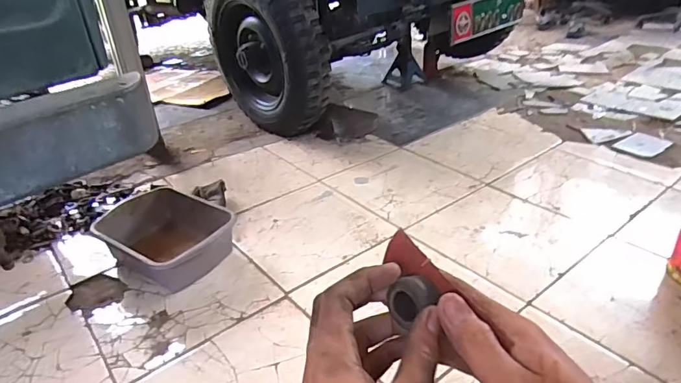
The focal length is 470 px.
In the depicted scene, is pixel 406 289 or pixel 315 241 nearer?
pixel 406 289

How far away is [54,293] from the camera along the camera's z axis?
121.0cm

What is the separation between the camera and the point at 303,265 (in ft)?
4.099

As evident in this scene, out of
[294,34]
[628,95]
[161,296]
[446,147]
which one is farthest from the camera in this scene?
[628,95]

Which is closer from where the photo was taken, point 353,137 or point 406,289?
point 406,289

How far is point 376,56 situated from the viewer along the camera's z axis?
2861 millimetres

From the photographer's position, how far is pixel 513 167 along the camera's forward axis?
5.573ft

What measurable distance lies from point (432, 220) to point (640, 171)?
0.802 metres

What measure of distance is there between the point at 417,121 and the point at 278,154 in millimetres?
631

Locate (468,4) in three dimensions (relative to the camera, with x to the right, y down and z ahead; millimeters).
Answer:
(471, -685, 1729)

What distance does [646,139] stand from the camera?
1778 mm

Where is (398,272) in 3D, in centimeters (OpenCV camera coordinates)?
(3.4, 4.8, 27.5)

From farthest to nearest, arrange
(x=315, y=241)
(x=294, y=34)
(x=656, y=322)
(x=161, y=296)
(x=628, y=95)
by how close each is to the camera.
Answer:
(x=628, y=95) → (x=294, y=34) → (x=315, y=241) → (x=161, y=296) → (x=656, y=322)

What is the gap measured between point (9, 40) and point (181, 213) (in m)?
0.753

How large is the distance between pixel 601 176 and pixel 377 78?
142.5 cm

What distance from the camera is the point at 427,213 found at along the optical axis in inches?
56.74

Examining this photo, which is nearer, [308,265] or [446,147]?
[308,265]

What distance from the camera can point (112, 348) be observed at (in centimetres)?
104.2

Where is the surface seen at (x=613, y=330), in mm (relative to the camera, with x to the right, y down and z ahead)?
(588, 299, 1013)

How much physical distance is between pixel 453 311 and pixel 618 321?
3.240 feet

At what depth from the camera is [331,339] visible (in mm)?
239

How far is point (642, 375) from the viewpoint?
91.8 cm

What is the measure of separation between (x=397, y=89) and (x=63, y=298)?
1.796 meters
